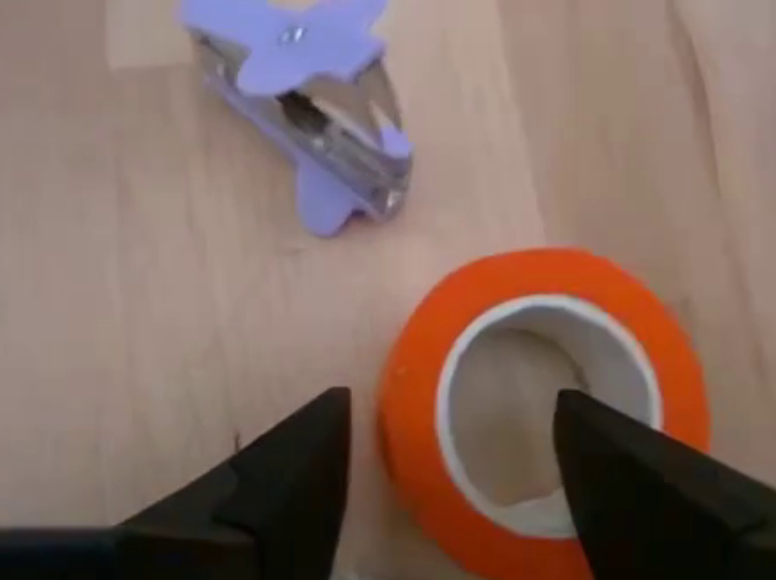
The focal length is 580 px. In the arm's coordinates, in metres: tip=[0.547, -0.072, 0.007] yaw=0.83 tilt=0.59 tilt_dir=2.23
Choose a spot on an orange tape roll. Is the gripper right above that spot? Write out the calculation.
Orange tape roll: at (556, 293)
Spot straight below the gripper: (446, 420)
Offset right in the image ~ 0.017 m
Offset up in the image ~ 0.022 m
Image right, in the arm's axes = (cos(yaw), sin(yaw)) = (cos(0.83), sin(0.83)) = (0.675, 0.738)
Image up, in the arm's axes = (-sin(yaw), cos(yaw)) = (-0.738, 0.675)
Move = offset right * image right + offset up * image up = 0.017 * (0.675, 0.738) + 0.022 * (-0.738, 0.675) = (-0.005, 0.027) m
Target = tip + move = (0.547, -0.072) + (-0.005, 0.027) = (0.542, -0.045) m
Length of the move = sqrt((-0.005)**2 + 0.027**2) = 0.027 m
Lined up (within 0.02 m)? 0.027 >= 0.02, so no
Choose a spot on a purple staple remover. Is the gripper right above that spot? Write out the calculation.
Purple staple remover: at (292, 61)
Spot straight below the gripper: (446, 420)
Offset right in the image ~ -0.032 m
Offset up in the image ~ 0.056 m
Image right, in the arm's axes = (cos(yaw), sin(yaw)) = (cos(0.83), sin(0.83)) = (0.675, 0.738)
Image up, in the arm's axes = (-sin(yaw), cos(yaw)) = (-0.738, 0.675)
Move = offset right * image right + offset up * image up = -0.032 * (0.675, 0.738) + 0.056 * (-0.738, 0.675) = (-0.063, 0.014) m
Target = tip + move = (0.547, -0.072) + (-0.063, 0.014) = (0.484, -0.058) m
Length of the move = sqrt((-0.063)**2 + 0.014**2) = 0.065 m
Lined up (within 0.02 m)? 0.065 >= 0.02, so no
